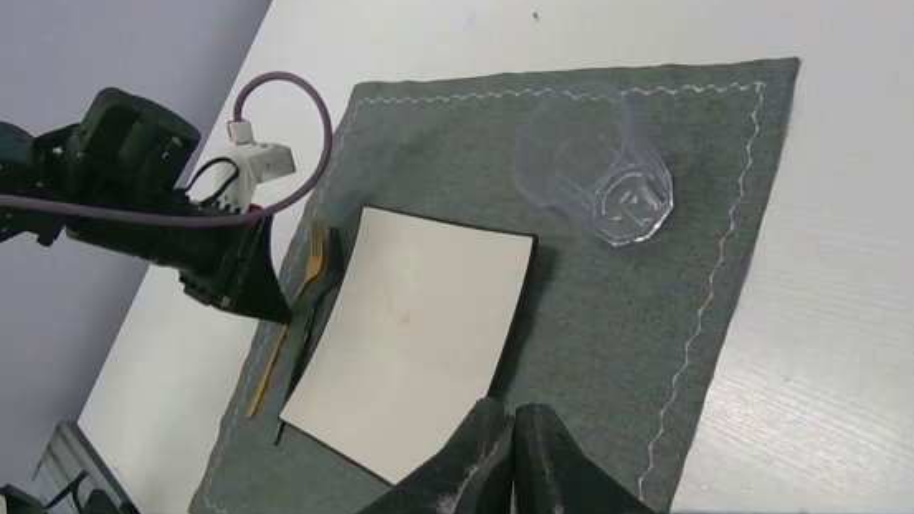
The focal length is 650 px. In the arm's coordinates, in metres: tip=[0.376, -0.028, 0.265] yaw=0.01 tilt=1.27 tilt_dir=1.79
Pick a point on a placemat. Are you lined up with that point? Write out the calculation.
Placemat: pixel (622, 326)
Spot straight below the gripper: (785, 495)
Error right in the image ≈ -0.093 m
Error up in the image ≈ 0.115 m
Image right, in the arm's axes = (cos(yaw), sin(yaw)) = (cos(0.01), sin(0.01)) = (1.000, 0.010)
Image up, in the arm's axes = (-sin(yaw), cos(yaw)) = (-0.010, 1.000)
Move = error right × image right + error up × image up = -0.093 × (1.000, 0.010) + 0.115 × (-0.010, 1.000) = (-0.094, 0.114) m
New position = tip + move = (0.376, -0.028) + (-0.094, 0.114) = (0.282, 0.086) m
Distance to move = √((-0.094)² + 0.114²) = 0.148 m
Lined up (within 0.02 m)? 0.148 ≥ 0.02, so no
